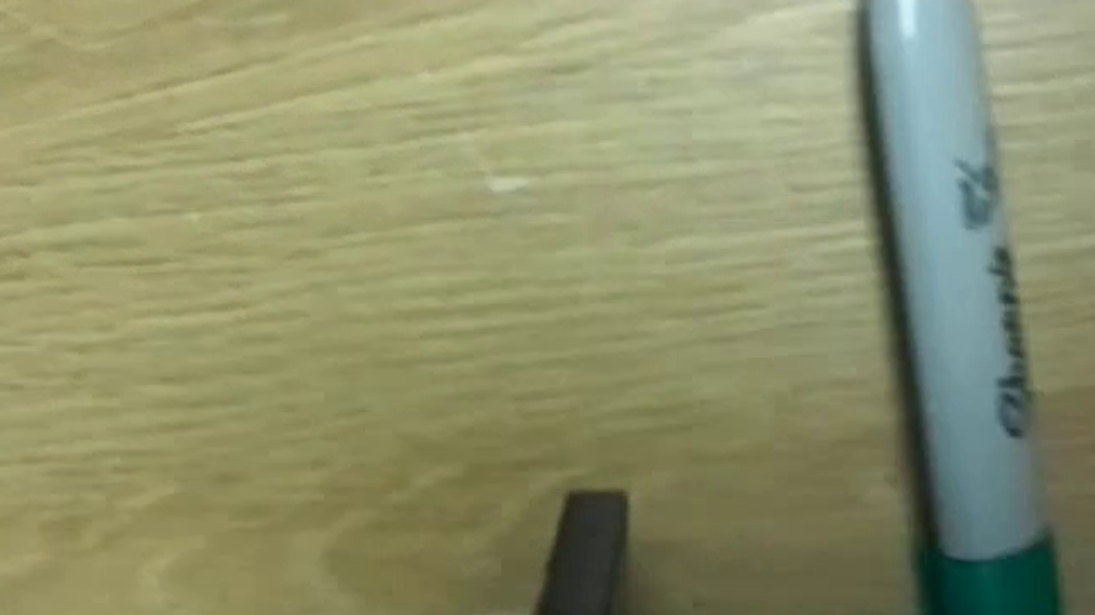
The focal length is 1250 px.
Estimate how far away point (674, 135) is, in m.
0.197
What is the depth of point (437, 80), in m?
0.196
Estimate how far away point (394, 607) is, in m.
0.225
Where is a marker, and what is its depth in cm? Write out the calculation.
Location: (991, 607)
Endpoints: (910, 381), (1027, 369)
Apparent size = sqrt((1027 - 910)^2 + (381 - 369)^2) = 118 px
Physical size ≈ 1.7 cm
Depth = focal length * physical size / apparent size = 1250 * 1.7 / 118 = 18.0 cm
